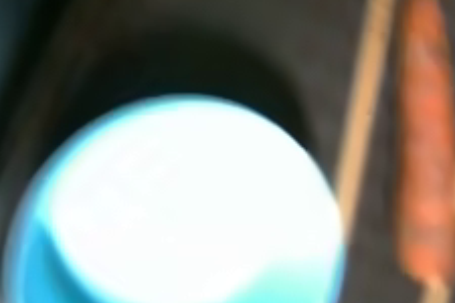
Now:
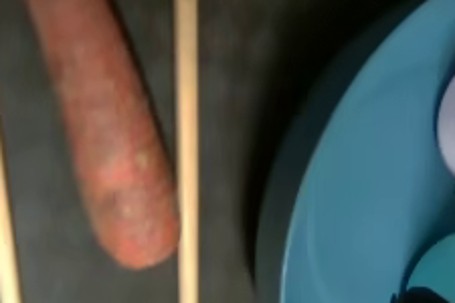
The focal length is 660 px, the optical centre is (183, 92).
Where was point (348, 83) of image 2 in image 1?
out of view
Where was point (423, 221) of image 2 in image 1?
out of view
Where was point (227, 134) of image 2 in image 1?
out of view
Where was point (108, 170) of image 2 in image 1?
[433, 207]
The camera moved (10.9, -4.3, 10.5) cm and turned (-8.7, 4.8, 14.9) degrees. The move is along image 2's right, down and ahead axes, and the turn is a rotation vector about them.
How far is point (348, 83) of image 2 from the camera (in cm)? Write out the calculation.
In image 1: out of view, so can't triangulate
Depth by eye ≈ 19.3 cm
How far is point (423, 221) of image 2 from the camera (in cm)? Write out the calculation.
In image 1: out of view, so can't triangulate
Depth by eye ≈ 27.7 cm
